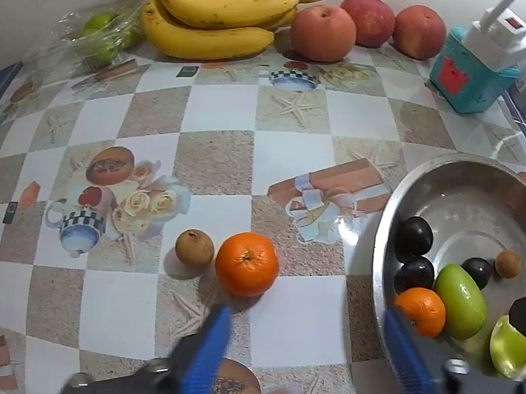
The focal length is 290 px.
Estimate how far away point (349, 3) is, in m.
0.274
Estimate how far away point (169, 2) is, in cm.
21.5
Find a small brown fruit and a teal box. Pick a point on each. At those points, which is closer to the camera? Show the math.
Small brown fruit: at (195, 249), depth ≈ 17.2 cm
Teal box: at (467, 84), depth ≈ 25.2 cm
Compare the depths: 17.2 < 25.2
Answer: small brown fruit
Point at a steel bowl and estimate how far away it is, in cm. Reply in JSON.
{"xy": [481, 211], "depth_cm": 23.6}
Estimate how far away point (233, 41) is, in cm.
25.0
